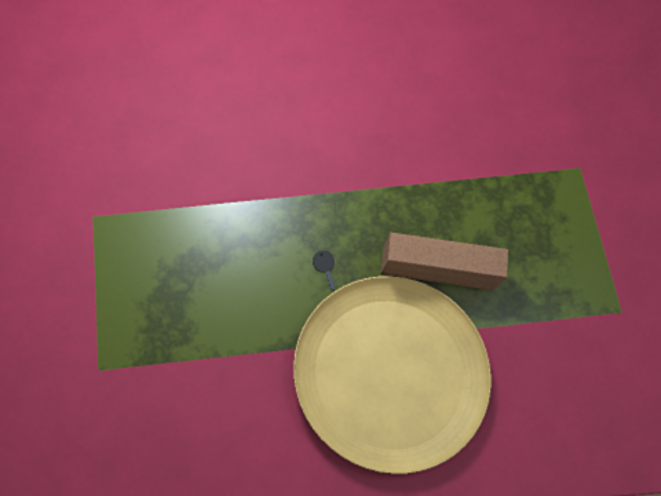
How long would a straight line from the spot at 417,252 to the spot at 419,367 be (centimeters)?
13.9
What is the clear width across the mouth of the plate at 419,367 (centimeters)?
23.2
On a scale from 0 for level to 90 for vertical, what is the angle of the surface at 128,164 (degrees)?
0
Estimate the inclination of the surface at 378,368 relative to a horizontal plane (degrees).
0
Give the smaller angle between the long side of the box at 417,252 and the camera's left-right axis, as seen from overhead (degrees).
7
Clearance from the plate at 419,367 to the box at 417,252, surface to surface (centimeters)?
0.7
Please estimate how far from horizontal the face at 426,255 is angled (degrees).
0
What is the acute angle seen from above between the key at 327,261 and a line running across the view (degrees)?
53
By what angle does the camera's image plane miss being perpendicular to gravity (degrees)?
21
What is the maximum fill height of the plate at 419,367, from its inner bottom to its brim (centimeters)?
1.8
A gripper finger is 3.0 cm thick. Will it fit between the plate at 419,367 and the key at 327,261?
No.
